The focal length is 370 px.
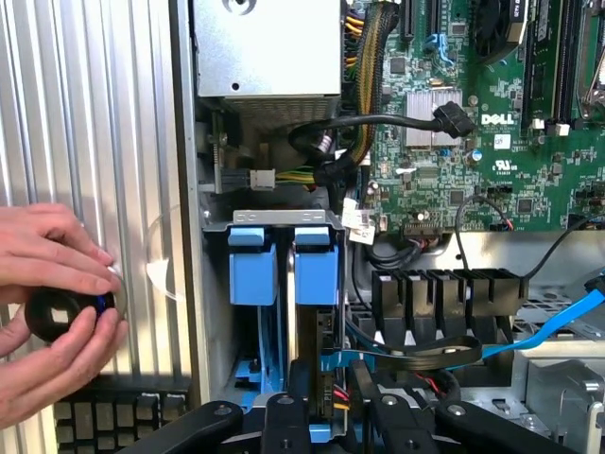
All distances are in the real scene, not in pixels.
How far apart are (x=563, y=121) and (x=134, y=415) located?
0.440m

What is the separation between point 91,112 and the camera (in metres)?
0.331

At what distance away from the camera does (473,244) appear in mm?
332

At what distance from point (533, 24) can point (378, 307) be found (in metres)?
0.250

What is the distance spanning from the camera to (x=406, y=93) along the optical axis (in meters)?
0.299

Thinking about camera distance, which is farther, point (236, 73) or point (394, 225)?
point (394, 225)

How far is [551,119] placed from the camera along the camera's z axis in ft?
0.945

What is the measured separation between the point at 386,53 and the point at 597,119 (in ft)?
0.598

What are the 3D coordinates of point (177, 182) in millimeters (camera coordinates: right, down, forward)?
(-114, -45, 339)

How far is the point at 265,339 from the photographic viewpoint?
215mm

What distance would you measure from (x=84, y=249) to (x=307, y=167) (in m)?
0.213

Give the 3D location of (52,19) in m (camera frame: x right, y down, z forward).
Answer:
(-0.217, -0.185, 0.321)

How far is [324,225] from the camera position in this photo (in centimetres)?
17.9

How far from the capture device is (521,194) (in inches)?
12.29

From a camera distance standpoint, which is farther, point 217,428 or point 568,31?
point 568,31

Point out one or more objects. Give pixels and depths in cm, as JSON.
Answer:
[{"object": "disk", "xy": [316, 270], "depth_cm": 18.3}]

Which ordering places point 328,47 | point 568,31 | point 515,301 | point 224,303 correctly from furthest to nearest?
point 568,31
point 515,301
point 224,303
point 328,47

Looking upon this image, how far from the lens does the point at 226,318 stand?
235mm
